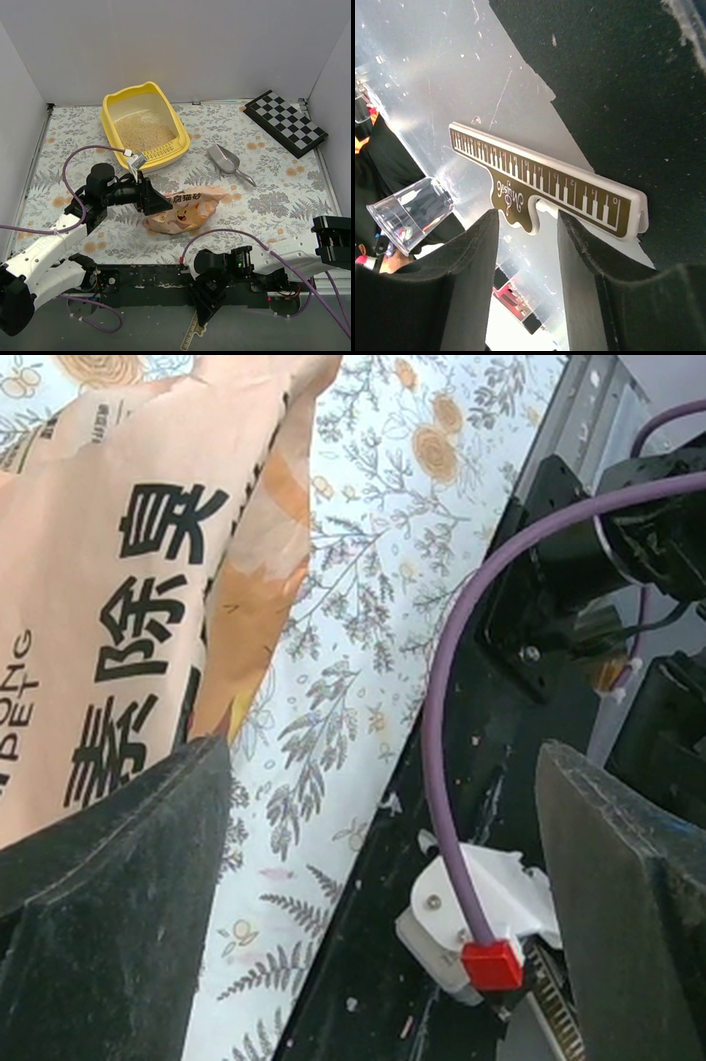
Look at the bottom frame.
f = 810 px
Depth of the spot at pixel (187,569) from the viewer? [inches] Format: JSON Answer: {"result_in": 6.6}
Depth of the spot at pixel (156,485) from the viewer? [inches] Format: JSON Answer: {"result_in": 7.1}
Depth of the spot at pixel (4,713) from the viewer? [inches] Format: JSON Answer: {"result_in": 7.3}
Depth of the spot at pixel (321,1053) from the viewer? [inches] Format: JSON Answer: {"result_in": 13.8}
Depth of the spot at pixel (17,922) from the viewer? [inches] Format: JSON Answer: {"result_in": 2.8}
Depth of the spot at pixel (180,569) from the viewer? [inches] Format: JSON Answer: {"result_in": 6.6}
